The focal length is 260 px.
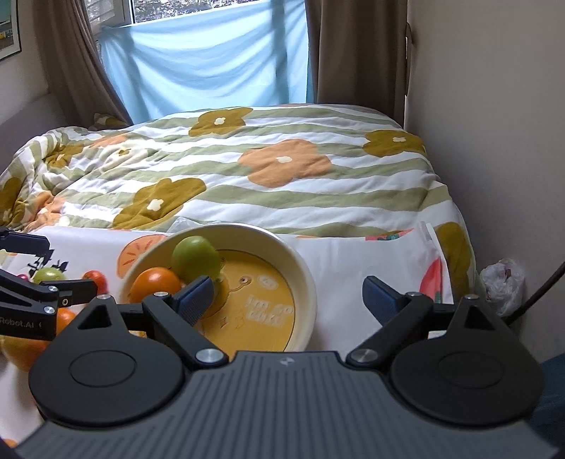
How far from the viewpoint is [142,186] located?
2.575 ft

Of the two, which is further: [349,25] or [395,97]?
[395,97]

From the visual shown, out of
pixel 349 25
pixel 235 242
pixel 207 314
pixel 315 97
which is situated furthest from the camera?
pixel 315 97

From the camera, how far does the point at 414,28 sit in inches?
34.66

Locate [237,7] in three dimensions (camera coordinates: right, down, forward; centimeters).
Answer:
(-26.1, -113.1, 107.6)

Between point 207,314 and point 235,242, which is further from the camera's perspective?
point 235,242

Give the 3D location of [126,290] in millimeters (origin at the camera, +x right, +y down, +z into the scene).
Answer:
(-162, 75, 226)

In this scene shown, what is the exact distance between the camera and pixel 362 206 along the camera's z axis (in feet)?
2.030

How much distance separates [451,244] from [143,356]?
58.0cm

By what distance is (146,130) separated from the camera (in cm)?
109.5

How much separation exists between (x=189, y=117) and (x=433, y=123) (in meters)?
1.112

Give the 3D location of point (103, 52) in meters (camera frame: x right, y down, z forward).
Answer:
(-1.169, -1.058, 1.135)

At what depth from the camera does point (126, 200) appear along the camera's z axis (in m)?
0.738

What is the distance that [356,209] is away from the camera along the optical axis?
60.8cm

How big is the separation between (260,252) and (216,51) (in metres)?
1.412

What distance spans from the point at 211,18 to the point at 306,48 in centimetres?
56.6

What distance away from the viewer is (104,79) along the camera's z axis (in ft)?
3.934

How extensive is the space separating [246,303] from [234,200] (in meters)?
0.452

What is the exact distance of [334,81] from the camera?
47.28 inches

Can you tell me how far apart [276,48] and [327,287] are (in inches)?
55.35

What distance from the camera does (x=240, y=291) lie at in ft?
0.843

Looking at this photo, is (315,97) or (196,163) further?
(315,97)

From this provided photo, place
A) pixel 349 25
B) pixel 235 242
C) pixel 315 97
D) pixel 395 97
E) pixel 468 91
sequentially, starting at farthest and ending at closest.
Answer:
pixel 315 97, pixel 395 97, pixel 349 25, pixel 468 91, pixel 235 242
